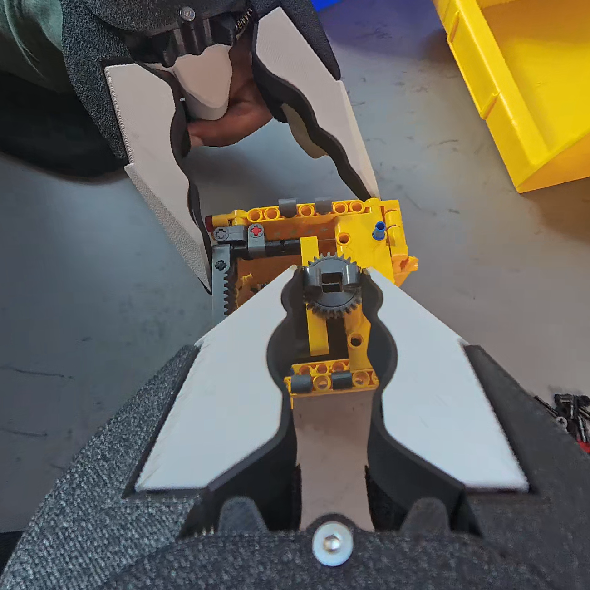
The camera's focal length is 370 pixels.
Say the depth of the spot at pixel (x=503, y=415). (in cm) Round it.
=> I'd say 7 cm.
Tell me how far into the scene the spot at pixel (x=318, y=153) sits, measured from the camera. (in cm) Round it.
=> It's 21 cm away.
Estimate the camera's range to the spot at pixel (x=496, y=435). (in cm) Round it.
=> 7 cm, roughly.
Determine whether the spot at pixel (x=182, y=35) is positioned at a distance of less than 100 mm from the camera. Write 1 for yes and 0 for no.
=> 0
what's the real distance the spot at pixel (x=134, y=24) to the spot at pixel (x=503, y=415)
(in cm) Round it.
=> Somewhere around 20 cm.
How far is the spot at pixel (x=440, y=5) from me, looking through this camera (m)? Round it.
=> Around 0.29 m.
